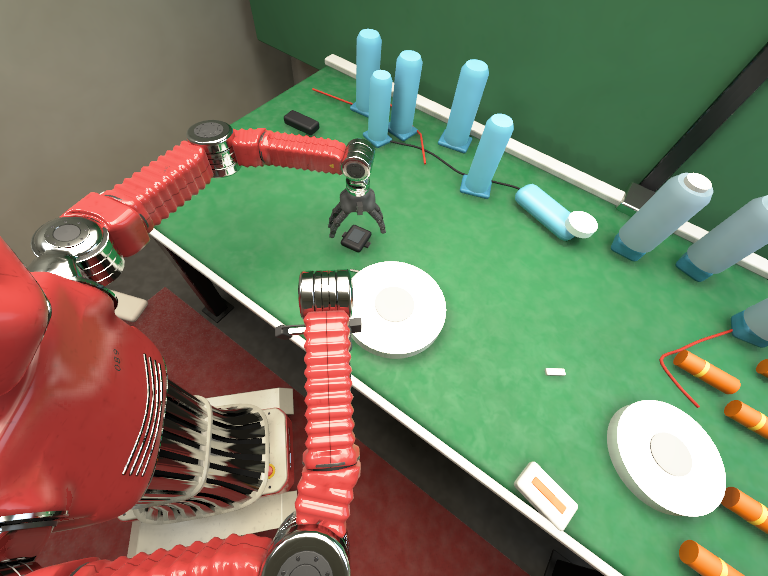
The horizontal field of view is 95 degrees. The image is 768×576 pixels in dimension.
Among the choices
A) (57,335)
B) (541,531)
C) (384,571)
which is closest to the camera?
(57,335)

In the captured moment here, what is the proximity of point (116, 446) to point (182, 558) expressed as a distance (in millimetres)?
255

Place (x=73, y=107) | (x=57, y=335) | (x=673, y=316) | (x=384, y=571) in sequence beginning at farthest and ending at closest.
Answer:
(x=73, y=107) → (x=384, y=571) → (x=673, y=316) → (x=57, y=335)

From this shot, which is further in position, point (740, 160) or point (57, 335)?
point (740, 160)

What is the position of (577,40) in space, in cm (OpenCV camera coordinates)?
(60.8, -77.8, 111.5)

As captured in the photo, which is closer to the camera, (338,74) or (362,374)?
(362,374)

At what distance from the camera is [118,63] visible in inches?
60.67

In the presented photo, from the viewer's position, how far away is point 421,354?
92.2 cm

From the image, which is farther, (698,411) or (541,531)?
(541,531)

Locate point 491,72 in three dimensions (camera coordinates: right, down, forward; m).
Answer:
(0.403, -0.807, 1.329)

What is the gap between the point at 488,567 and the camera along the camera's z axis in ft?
4.254

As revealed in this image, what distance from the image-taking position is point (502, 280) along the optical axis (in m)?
1.062

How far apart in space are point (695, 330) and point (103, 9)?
2.385m

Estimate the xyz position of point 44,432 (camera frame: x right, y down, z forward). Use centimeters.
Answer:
(-41.1, 17.5, 43.0)

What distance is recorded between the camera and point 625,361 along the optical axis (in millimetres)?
957

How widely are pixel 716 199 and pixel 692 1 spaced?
60.9 centimetres

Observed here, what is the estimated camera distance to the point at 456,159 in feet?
4.354

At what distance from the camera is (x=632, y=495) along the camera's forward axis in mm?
791

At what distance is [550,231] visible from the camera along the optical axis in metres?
1.178

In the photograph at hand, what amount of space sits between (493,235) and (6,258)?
3.576 feet

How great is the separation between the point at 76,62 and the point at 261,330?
1313 mm

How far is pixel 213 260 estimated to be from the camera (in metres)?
1.019

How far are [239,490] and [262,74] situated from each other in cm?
223.9
